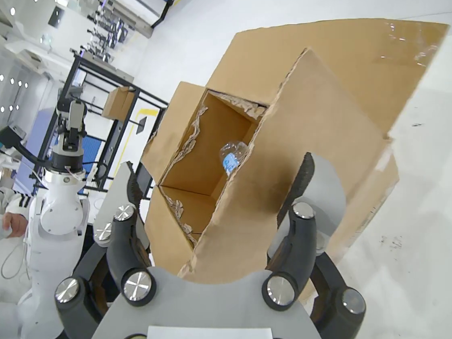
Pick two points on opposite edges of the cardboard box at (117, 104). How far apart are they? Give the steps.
Real span ≈ 23.5 cm
Opposite edges: (112, 119), (124, 86)
Span in the image = √((124 - 112)² + (119 - 86)²) = 35 px
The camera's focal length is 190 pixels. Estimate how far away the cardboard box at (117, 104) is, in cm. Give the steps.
Depth = focal length · real span / span in the image = 190 · 23.5 / 35 = 127.6 cm
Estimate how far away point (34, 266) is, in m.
0.355
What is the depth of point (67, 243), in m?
0.392
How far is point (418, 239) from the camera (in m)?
0.222
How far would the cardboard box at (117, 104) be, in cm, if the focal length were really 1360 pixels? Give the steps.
Depth = focal length · real span / span in the image = 1360 · 23.5 / 35 = 913.1 cm
